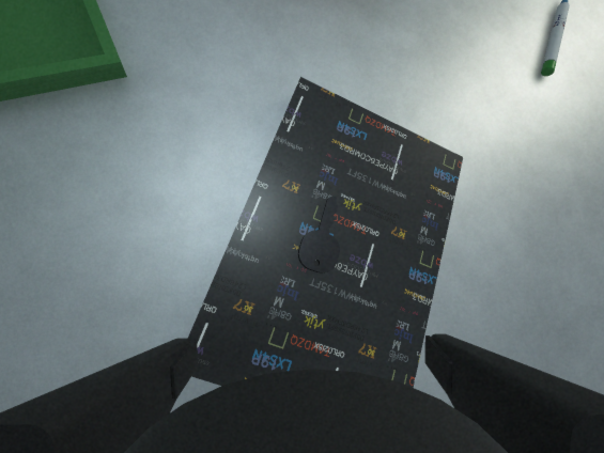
Between the pen at (555,37) and pixel (346,361), the one closer to the camera is pixel (346,361).
Pixel (499,30) lies at roughly 12.1in from the camera.
Relative to the camera, the book at (370,231) sits at a depth of 8.3in.
The pen at (555,37) and the book at (370,231) sit about 11.8in from each other.
The vector from pixel (110,136) to pixel (171,327) has a length of 4.8in.
